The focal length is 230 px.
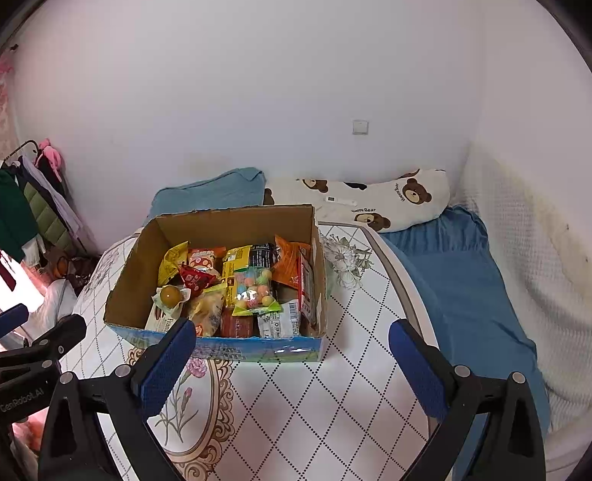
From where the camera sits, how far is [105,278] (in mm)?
431

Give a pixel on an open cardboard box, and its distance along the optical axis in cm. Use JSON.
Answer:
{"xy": [129, 284], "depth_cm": 33.1}

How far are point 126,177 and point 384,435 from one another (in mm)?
1677

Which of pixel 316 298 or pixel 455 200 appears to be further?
pixel 455 200

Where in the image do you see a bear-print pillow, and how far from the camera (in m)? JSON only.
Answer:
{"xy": [388, 201], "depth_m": 1.084}

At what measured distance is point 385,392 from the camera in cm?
27.8

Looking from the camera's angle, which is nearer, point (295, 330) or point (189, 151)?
point (295, 330)

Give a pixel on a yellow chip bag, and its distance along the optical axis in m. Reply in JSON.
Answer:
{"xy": [172, 261], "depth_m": 0.406}

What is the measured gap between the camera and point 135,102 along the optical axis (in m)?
0.881

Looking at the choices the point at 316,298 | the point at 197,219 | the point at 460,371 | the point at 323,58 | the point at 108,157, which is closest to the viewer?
the point at 460,371

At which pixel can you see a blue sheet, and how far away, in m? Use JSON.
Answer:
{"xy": [457, 277], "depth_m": 0.807}

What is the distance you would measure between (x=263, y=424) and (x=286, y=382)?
7.4 cm

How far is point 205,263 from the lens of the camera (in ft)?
1.337

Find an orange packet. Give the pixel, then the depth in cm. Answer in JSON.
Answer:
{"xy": [291, 266], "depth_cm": 40.3}

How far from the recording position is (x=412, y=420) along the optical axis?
0.786ft

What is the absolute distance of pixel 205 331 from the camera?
31.2 centimetres

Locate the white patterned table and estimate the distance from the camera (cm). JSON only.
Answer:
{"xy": [331, 395], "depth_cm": 28.4}

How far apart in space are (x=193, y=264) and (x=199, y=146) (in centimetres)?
94.8

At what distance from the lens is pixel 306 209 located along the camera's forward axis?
0.419 m

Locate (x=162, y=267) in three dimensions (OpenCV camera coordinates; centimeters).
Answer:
(-25.3, 4.8, 39.7)

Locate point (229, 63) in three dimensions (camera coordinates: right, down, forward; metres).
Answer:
(-0.296, -0.820, 0.829)

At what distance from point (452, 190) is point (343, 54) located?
40.43 inches

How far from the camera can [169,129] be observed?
102.7 centimetres
